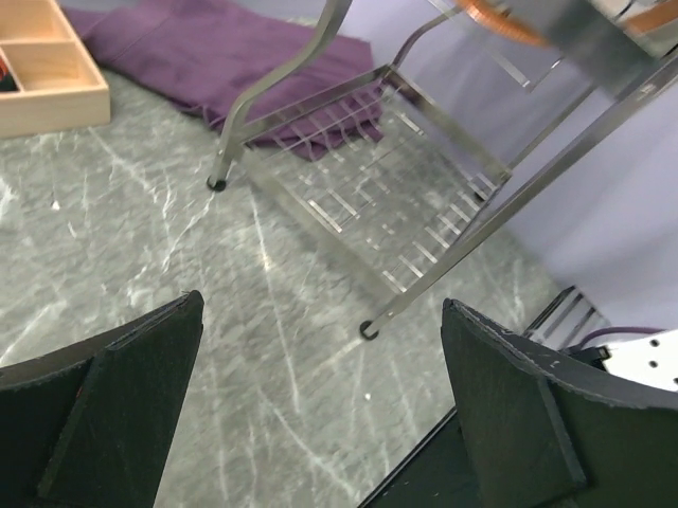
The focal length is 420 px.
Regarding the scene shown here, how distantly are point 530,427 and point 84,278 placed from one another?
0.423m

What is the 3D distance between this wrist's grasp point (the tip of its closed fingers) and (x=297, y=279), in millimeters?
347

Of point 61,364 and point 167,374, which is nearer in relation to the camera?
point 61,364

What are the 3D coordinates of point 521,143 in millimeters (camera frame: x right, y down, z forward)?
(306, -188, 685)

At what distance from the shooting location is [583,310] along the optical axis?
68.8 centimetres

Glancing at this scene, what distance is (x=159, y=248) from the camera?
442mm

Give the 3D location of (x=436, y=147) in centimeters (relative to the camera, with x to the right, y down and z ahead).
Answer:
(18.1, -19.9, 75.4)

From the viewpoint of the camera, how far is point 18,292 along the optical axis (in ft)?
1.202

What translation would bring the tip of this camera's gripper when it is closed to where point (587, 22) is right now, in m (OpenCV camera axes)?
(0.147, -0.150, 0.081)

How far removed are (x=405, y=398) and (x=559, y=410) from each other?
42.7 cm

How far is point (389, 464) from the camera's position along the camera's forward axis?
1.395 ft

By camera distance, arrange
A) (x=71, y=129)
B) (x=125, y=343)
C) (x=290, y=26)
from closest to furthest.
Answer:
(x=125, y=343) < (x=71, y=129) < (x=290, y=26)

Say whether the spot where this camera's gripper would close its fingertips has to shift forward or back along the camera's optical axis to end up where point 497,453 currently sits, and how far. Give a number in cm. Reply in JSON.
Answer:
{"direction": "back", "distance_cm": 5.4}

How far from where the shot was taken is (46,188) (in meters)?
0.424

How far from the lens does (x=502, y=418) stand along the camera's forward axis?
3.64 inches

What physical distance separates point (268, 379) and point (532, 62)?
1.962ft

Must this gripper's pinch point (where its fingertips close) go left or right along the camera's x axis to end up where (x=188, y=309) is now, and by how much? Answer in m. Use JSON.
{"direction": "left", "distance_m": 0.043}

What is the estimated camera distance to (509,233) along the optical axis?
717 mm

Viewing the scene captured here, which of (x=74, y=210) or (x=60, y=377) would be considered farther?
(x=74, y=210)

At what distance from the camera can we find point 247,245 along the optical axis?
1.605ft

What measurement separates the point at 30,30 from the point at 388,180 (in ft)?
1.647

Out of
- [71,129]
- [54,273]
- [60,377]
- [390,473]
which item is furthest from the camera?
[71,129]

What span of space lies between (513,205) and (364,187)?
1.114 feet

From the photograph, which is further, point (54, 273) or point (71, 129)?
point (71, 129)

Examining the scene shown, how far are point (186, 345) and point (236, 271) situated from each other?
337 millimetres

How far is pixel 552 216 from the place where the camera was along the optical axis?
0.691 meters

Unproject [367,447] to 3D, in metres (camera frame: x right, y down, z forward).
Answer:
(0.030, 0.196, 0.425)
